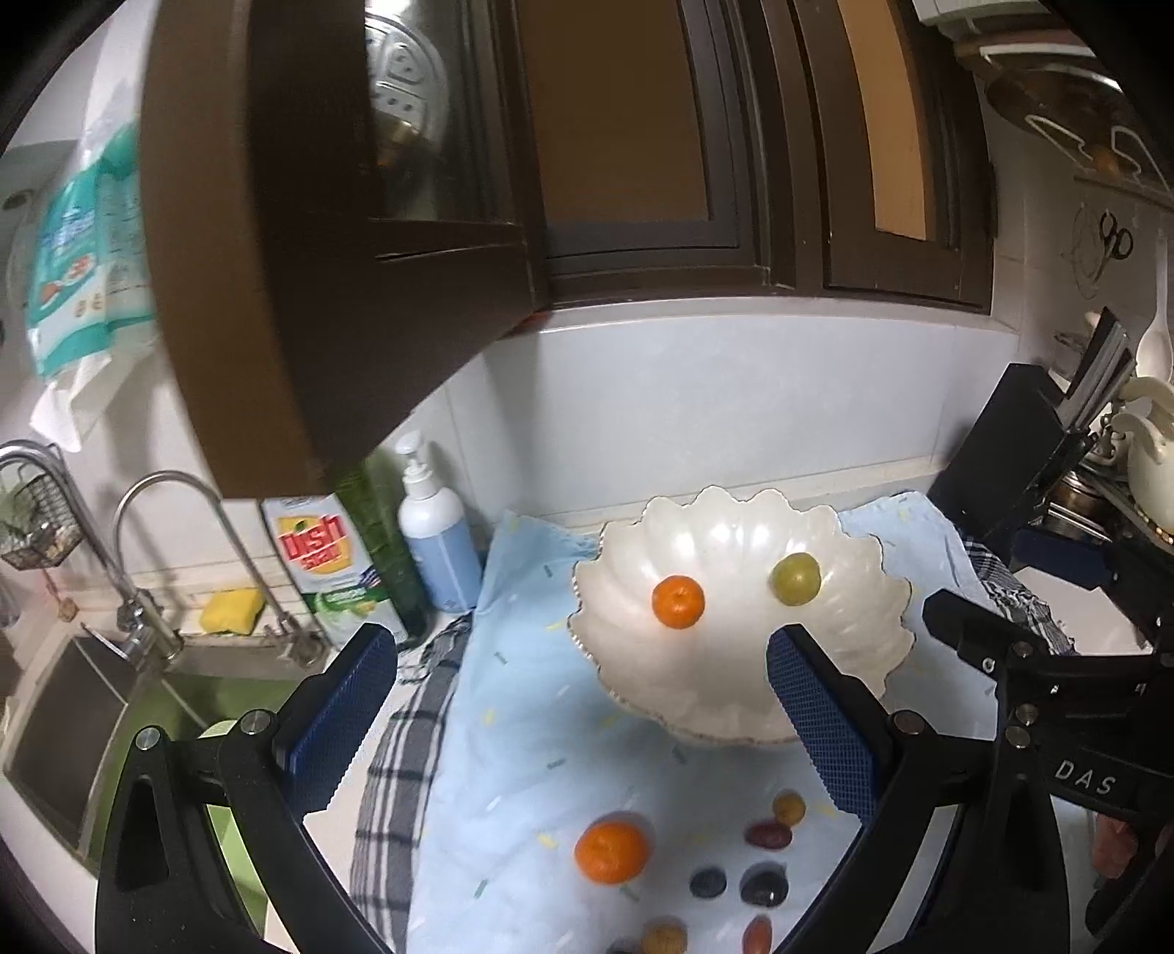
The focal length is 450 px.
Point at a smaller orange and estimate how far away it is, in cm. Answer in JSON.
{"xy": [679, 597], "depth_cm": 36.9}
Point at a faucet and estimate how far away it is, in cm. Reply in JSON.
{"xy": [307, 647], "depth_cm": 40.9}
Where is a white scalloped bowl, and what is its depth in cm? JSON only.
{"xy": [698, 680], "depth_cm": 33.2}
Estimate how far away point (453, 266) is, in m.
0.187
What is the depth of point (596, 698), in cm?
33.6
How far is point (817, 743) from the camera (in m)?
0.075
